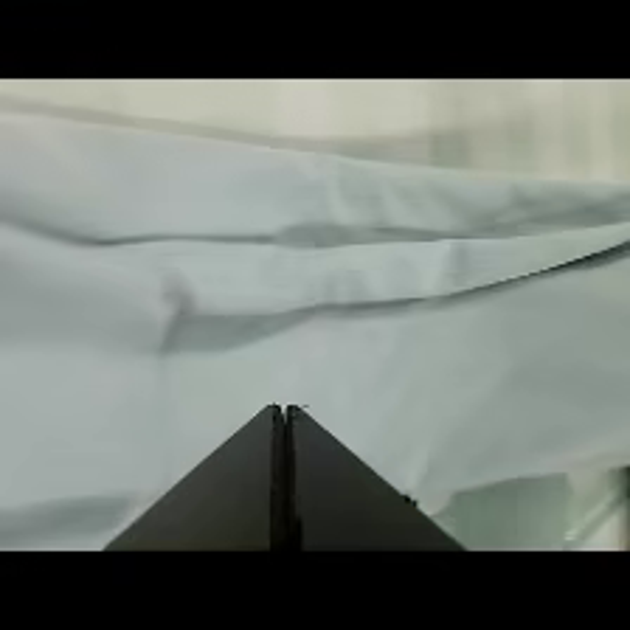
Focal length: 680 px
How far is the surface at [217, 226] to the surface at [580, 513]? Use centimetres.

39.6 cm

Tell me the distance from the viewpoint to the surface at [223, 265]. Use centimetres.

30.7 cm

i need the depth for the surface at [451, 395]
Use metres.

0.419 m

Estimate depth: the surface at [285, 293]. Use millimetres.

331 mm

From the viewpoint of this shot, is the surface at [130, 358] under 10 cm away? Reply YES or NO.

NO

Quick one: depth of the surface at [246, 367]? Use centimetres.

31.9 cm

